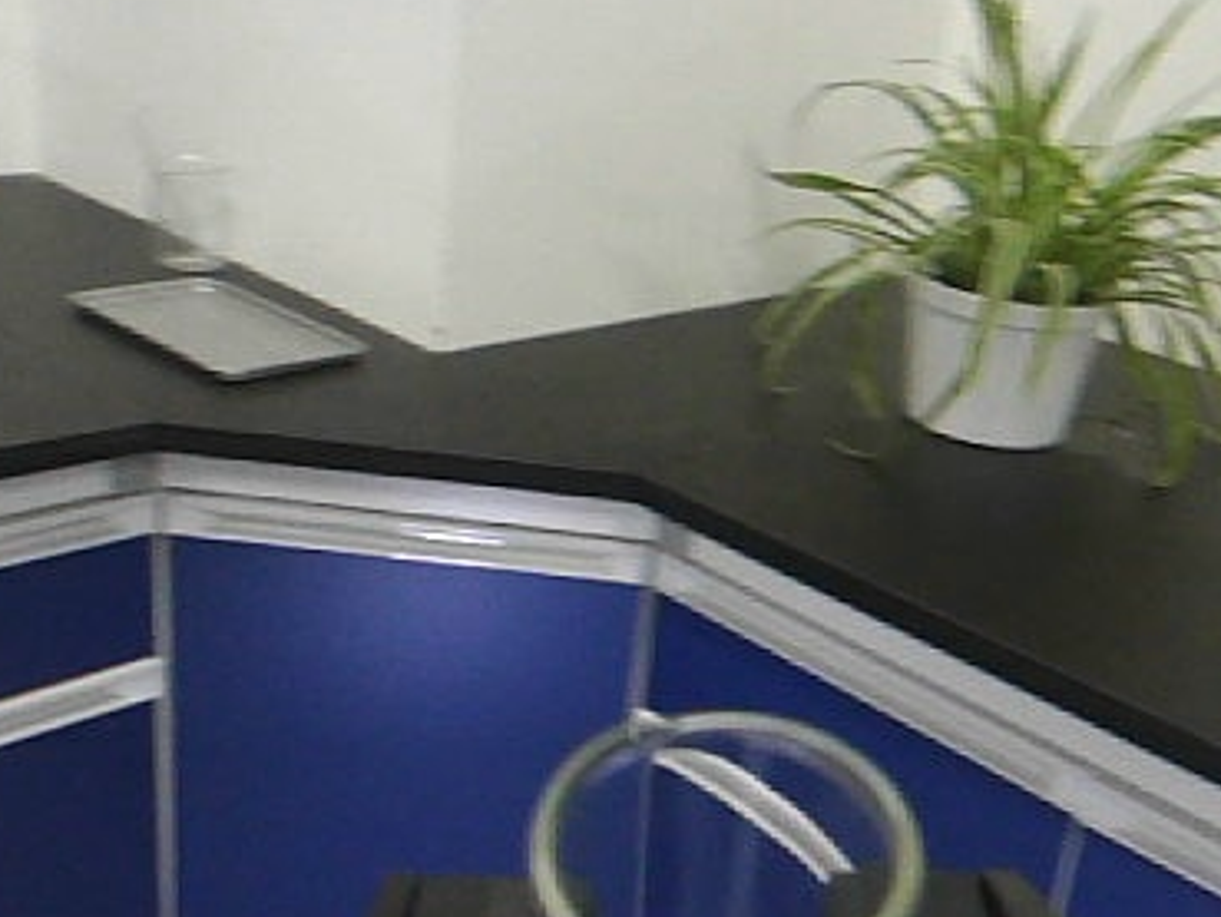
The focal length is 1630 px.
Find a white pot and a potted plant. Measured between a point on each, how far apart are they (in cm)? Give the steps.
White pot: at (1017, 402), depth ≈ 135.9 cm
Potted plant: at (1040, 230), depth ≈ 125.2 cm
Offset in the image plane ≈ 12.2 cm
Depth offset = 135.9 − 125.2 = 10.7 cm
Distance = √(offset in the image plane² + depth offset²) = √(12.2² + 10.7²) = 16.2 cm
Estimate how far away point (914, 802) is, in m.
1.12
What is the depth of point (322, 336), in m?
1.41
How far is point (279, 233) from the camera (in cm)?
155.0
